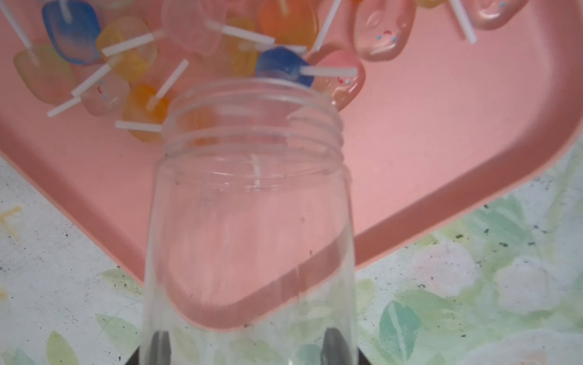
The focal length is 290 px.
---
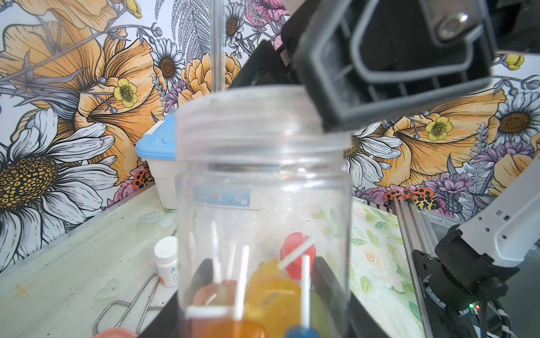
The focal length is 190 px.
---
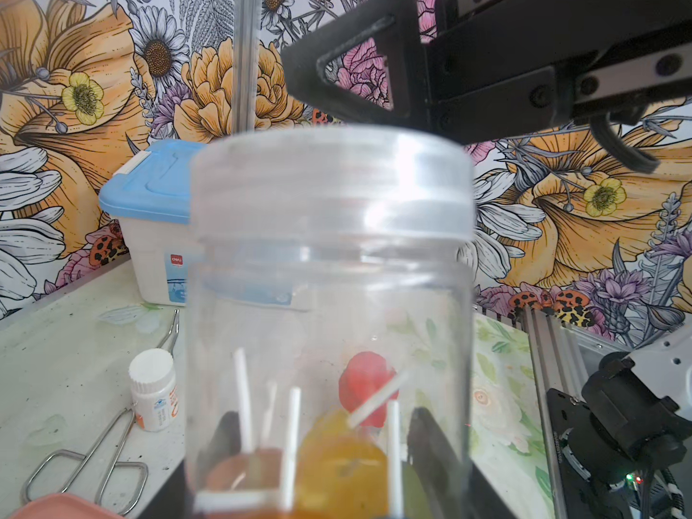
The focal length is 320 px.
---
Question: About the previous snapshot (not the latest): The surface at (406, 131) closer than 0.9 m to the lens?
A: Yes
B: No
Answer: A

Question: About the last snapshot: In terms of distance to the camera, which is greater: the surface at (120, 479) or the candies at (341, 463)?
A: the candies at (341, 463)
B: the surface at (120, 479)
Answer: B

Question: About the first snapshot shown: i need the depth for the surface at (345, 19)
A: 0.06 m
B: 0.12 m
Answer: B

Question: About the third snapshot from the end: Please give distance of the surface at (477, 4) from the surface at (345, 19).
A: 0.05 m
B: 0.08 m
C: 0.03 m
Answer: A

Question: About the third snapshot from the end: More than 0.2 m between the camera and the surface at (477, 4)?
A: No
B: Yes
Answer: A

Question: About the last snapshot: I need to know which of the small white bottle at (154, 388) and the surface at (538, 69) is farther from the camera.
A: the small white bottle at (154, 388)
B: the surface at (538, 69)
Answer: A

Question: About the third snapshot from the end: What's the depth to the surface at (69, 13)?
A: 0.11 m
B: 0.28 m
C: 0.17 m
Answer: A

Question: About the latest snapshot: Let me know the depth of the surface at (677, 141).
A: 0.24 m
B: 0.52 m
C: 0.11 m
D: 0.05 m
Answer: B

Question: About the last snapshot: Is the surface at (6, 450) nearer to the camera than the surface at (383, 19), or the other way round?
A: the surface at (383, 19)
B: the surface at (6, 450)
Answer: A

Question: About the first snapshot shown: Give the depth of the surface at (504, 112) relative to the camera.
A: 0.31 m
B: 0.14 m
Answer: B

